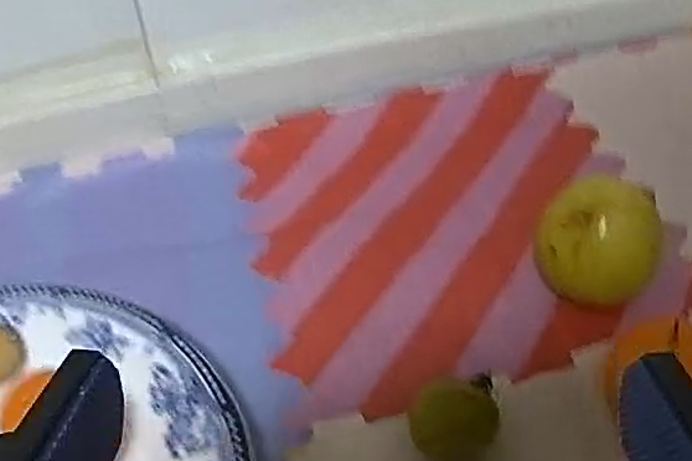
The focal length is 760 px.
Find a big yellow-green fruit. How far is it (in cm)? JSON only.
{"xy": [595, 242], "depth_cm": 26.1}
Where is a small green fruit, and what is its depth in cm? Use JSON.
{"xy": [453, 417], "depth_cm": 22.5}
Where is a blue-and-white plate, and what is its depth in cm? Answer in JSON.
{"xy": [205, 431], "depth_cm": 23.9}
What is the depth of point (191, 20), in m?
0.379
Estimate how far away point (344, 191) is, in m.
0.361
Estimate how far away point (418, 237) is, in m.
0.328
